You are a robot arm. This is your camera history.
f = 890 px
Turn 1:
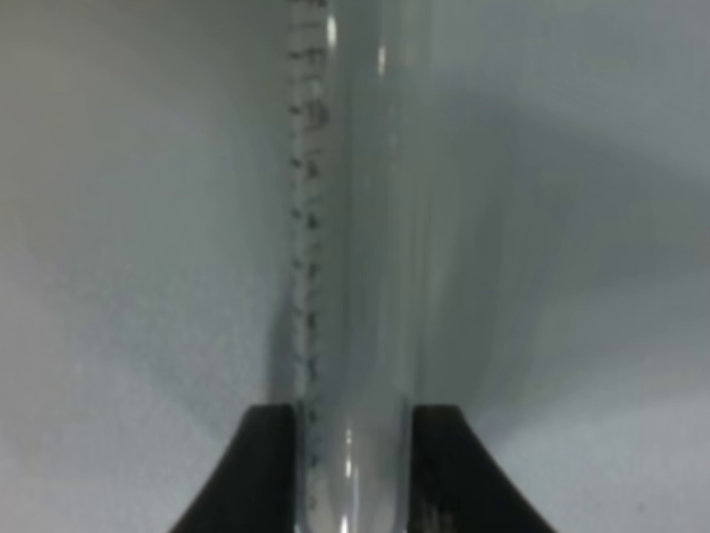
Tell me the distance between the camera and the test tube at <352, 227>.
12.6 cm
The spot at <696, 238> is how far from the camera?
12.3 cm
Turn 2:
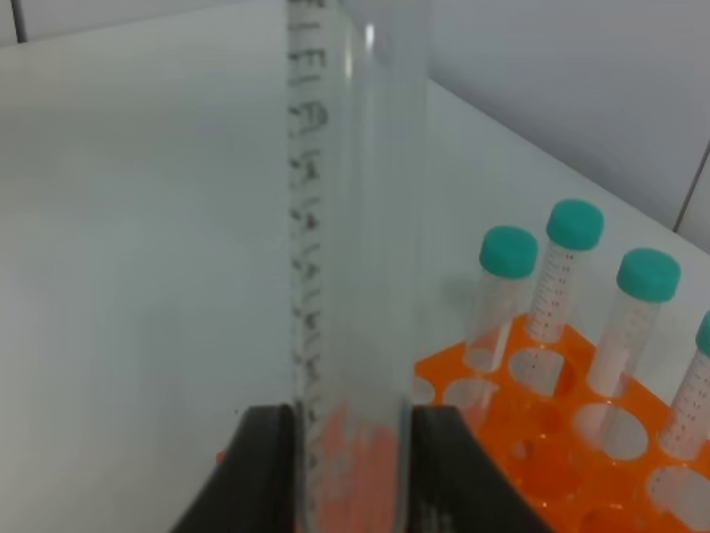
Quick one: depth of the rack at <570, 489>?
34.0 cm
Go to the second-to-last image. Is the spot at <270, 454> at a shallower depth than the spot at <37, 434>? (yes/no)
yes
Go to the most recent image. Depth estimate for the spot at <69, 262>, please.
48.3 cm
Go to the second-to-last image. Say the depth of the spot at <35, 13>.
11.8 cm
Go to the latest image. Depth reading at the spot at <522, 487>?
34.5 cm
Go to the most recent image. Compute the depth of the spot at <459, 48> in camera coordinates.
70.2 cm
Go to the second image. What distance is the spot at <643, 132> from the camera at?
58.4 cm
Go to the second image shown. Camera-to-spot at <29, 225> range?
50.2 cm
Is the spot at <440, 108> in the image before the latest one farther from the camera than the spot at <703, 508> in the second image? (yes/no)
no
